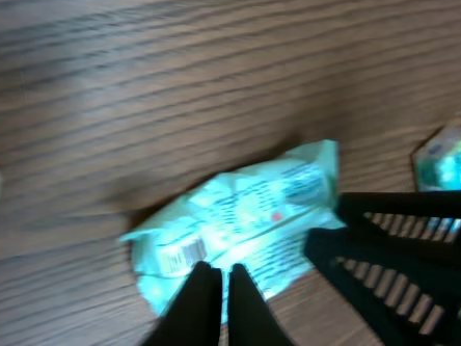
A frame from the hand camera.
[INFO] the green packet at (241,220) distance along gripper axis: 7.2 centimeters
[INFO] the green packet at (241,220) side relative to gripper (left/right): right
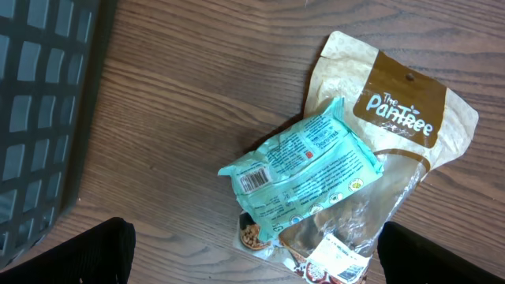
[INFO] the teal packet distance along gripper axis: 11.4 centimeters
[INFO] the teal packet side relative to gripper (left/right): right
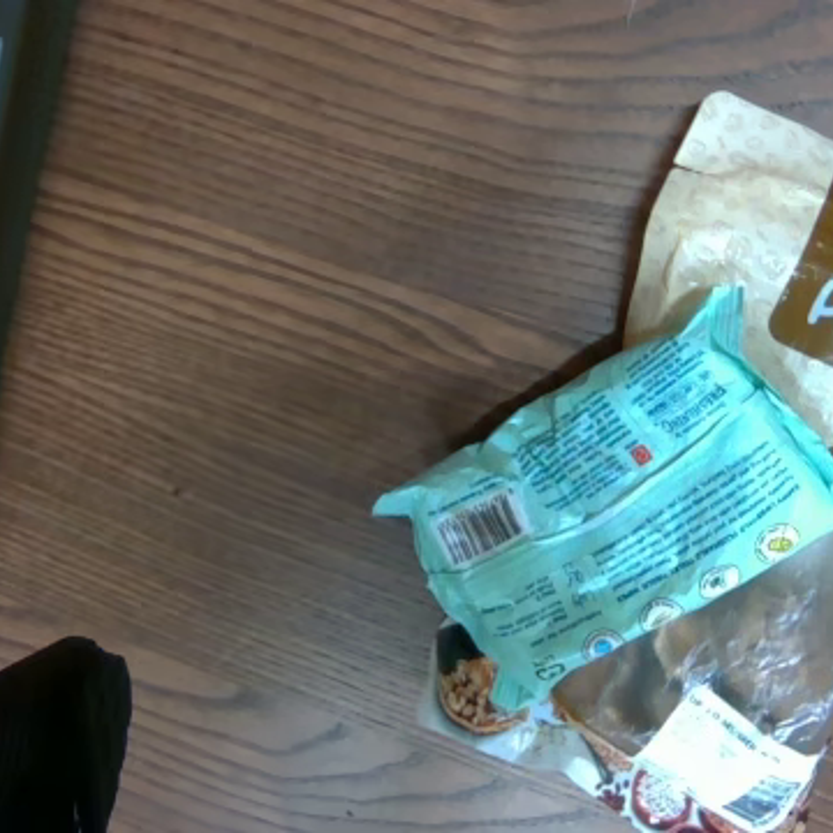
[INFO] the teal packet at (651,484) distance along gripper axis: 11.4 centimeters
[INFO] the teal packet at (651,484) side relative to gripper (left/right): right
